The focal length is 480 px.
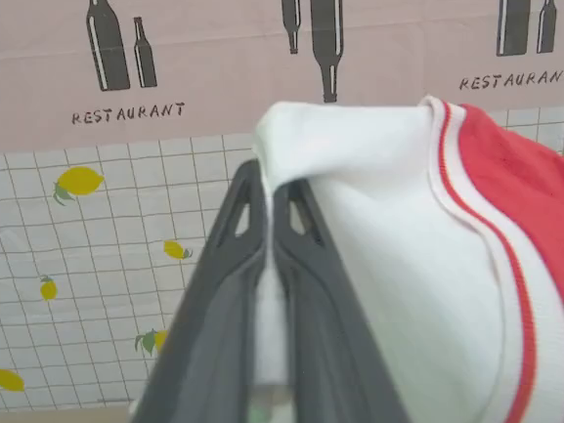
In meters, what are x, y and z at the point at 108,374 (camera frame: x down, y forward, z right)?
(0.308, 0.930, -0.331)

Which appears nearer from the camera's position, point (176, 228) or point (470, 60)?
point (470, 60)

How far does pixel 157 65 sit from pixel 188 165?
0.162m

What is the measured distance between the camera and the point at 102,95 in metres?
0.671

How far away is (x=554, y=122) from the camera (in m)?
0.753

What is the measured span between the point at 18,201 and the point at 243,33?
17.77 inches

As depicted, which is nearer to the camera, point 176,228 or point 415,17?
point 415,17

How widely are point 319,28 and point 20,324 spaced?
0.733 m

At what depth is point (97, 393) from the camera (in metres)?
0.950

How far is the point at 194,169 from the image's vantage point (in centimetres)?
74.2

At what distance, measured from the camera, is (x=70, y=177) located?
730 mm

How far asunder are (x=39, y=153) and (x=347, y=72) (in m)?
0.487

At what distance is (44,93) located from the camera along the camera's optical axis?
2.171 feet

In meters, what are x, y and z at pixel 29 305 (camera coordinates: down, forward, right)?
(0.166, 0.840, -0.446)

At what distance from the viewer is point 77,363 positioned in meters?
0.911

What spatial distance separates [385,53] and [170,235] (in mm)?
448

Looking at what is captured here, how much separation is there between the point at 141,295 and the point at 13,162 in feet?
1.020

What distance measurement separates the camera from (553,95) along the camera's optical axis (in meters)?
0.733

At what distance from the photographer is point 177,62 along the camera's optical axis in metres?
0.659

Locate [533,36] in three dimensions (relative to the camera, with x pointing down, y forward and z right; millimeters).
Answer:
(-258, 689, 371)
